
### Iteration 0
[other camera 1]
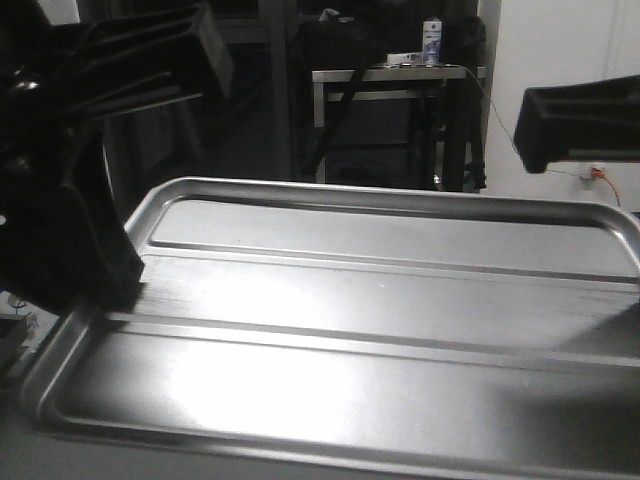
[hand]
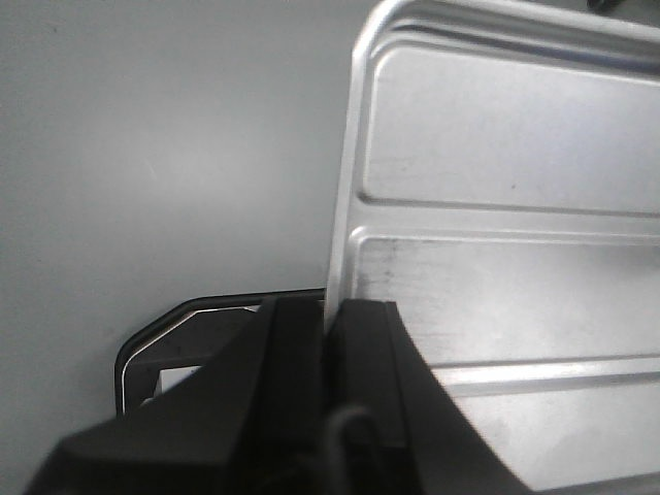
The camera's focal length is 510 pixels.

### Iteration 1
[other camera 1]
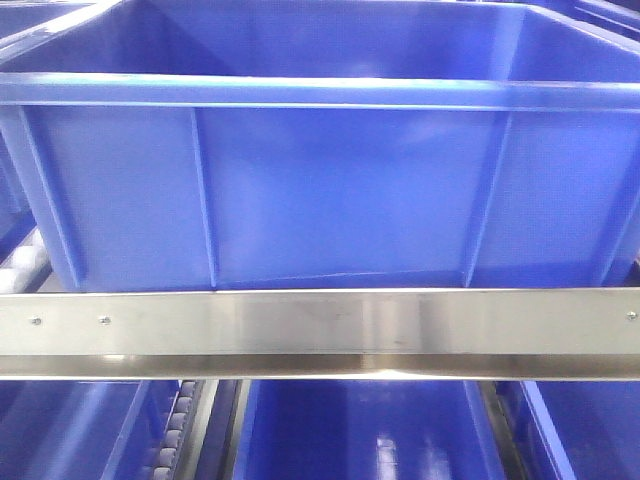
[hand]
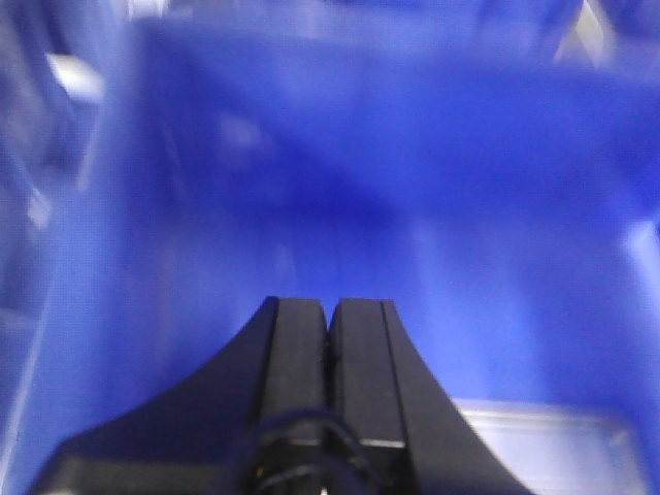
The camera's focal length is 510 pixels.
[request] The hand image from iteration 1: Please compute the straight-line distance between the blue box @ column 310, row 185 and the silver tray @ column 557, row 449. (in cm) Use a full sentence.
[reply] In the real scene, the blue box @ column 310, row 185 and the silver tray @ column 557, row 449 are separated by 24.6 centimetres, point to point.
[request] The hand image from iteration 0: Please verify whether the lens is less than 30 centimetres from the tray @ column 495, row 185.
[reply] Yep
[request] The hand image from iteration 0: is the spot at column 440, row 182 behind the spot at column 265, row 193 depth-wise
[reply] Nope
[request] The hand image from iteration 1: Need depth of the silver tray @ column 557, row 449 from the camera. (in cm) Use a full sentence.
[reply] The range from the camera to the silver tray @ column 557, row 449 is 34.1 centimetres.
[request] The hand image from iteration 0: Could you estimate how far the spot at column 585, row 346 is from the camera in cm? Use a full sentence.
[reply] The camera's distance to the spot at column 585, row 346 comes out to 16.5 centimetres.
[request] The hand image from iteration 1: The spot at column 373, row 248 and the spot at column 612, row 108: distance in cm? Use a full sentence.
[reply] The Euclidean distance from the spot at column 373, row 248 to the spot at column 612, row 108 measures 19.2 centimetres.
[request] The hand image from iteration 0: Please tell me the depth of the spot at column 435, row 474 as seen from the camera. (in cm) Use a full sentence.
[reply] Judging by eye, the spot at column 435, row 474 is 6.6 centimetres from the camera.
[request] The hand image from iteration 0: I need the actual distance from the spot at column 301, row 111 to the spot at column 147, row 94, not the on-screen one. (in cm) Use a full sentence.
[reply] From the spot at column 301, row 111 to the spot at column 147, row 94 it is 29.5 centimetres.
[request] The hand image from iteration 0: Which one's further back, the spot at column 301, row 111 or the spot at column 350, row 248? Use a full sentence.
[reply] Comparing the spot at column 350, row 248 and the spot at column 301, row 111, the more distant object is the spot at column 301, row 111.
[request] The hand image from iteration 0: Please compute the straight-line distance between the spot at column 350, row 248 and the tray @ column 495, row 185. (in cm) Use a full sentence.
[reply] The straight-line distance between the spot at column 350, row 248 and the tray @ column 495, row 185 is 4.7 centimetres.
